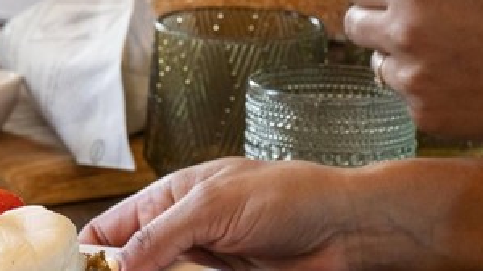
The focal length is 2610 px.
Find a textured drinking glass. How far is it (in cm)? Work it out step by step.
Position in the image: (327, 121)
Opposite edges: (248, 87), (409, 157)
Size in the image = √((409 − 248)² + (157 − 87)²) = 176 px
Physical size ≈ 9.1 cm
Distance = focal length × physical size / size in the image = 2610 × 9.1 / 176 = 134.9 cm
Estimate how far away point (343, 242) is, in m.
1.295
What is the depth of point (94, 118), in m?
1.551
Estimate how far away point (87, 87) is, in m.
1.574
